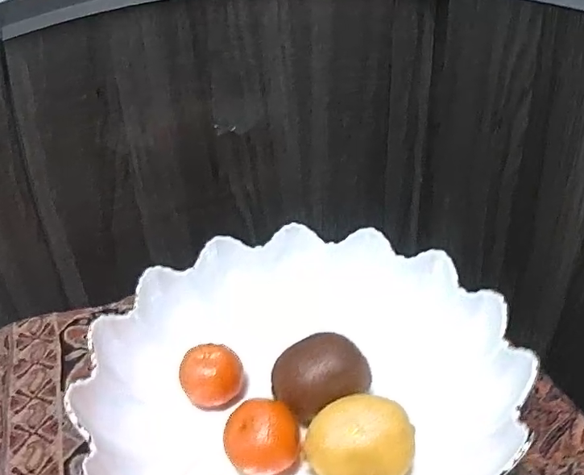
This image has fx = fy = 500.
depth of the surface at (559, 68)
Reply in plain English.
Along the camera's viewing axis, the surface at (559, 68) is 34.3 cm out.
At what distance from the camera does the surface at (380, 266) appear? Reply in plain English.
The depth of the surface at (380, 266) is 38.5 cm.
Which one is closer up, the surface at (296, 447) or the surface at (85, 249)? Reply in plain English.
Of the surface at (296, 447) and the surface at (85, 249), nearest the camera position is the surface at (296, 447).
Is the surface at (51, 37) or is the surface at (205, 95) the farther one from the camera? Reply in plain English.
Checking the surface at (51, 37) against the surface at (205, 95), the farther from the camera turns out to be the surface at (205, 95).
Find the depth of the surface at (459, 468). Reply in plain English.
Seen from the camera, the surface at (459, 468) lies at a depth of 24.7 cm.
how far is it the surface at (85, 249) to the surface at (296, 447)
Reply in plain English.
The surface at (296, 447) lies at a distance from the surface at (85, 249) of about 36.0 cm.
